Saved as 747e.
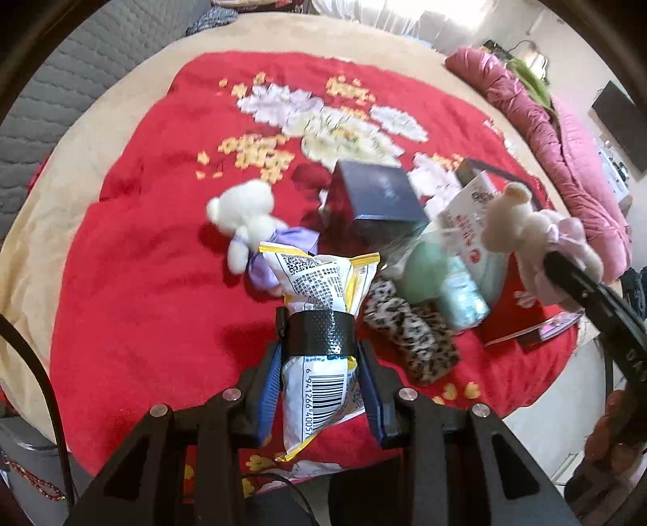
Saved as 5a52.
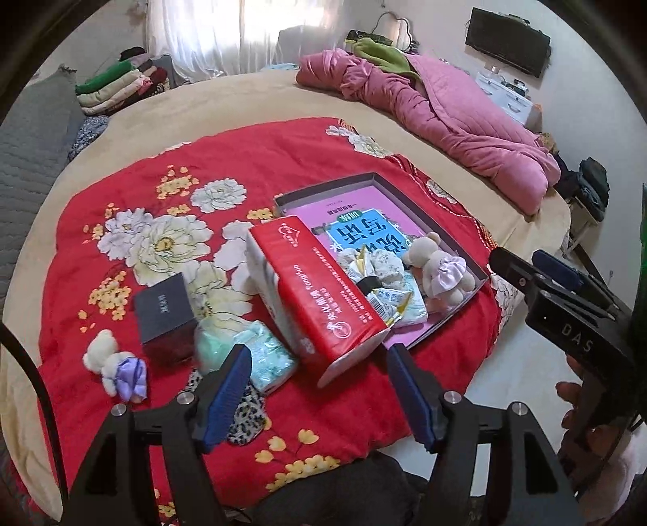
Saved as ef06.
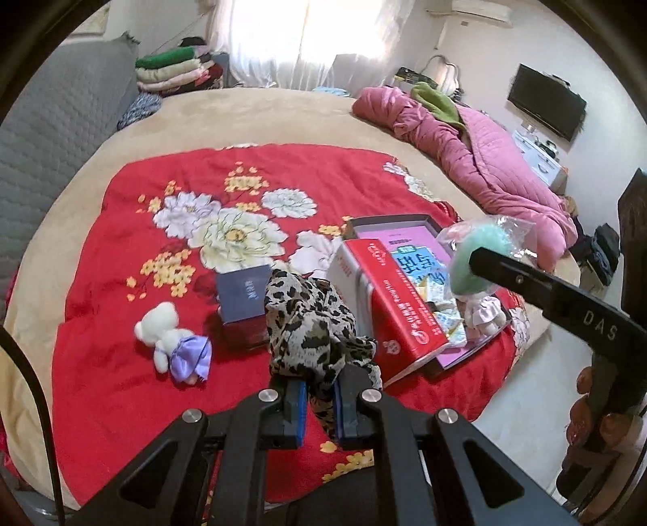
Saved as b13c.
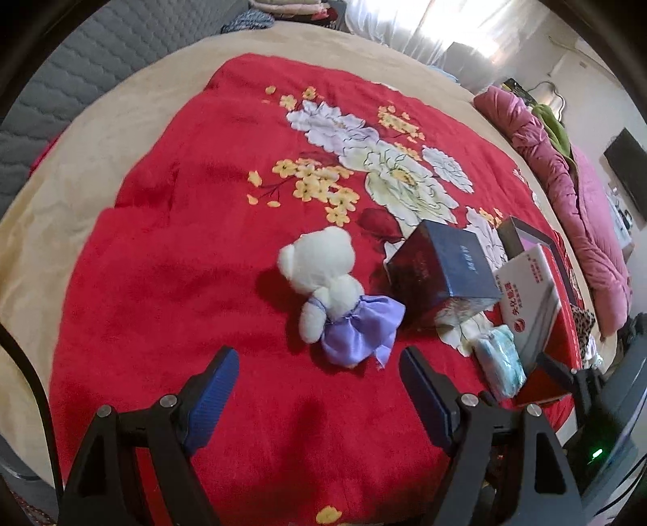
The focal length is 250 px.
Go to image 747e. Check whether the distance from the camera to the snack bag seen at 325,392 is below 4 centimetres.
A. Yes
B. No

B. No

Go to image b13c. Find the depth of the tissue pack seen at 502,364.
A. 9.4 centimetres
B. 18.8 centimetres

B. 18.8 centimetres

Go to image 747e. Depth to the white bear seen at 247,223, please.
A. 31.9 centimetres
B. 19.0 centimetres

B. 19.0 centimetres

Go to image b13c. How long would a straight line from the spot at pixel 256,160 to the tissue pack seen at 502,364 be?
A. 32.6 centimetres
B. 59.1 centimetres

A. 32.6 centimetres

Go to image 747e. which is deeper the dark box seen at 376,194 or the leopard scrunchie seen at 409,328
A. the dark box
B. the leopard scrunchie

A. the dark box

